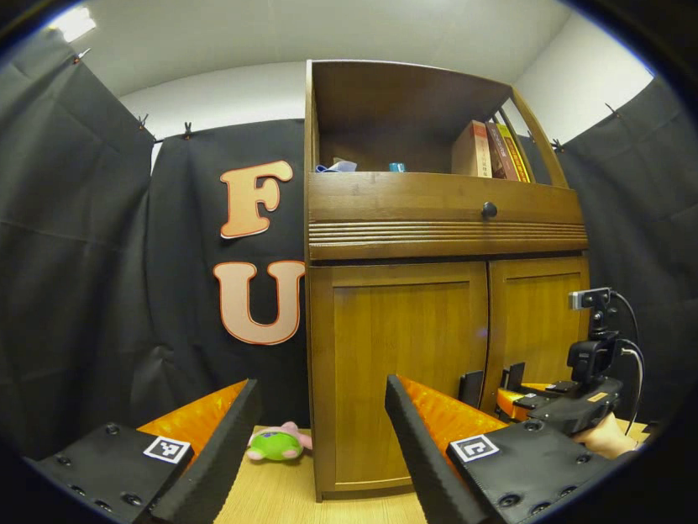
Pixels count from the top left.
[request] how about the surface at (140, 224), is it farther than 400 mm from the camera
[reply] Yes.
[request] What's the distance from my viewpoint to the surface at (211, 126)?
[reply] Its depth is about 1078 mm.
[request] Can you tell if the surface at (282, 429) is closer to the camera than the surface at (390, 342)?
[reply] No.
[request] Determine the distance from the surface at (282, 429) to the surface at (453, 134).
[reply] ~1218 mm
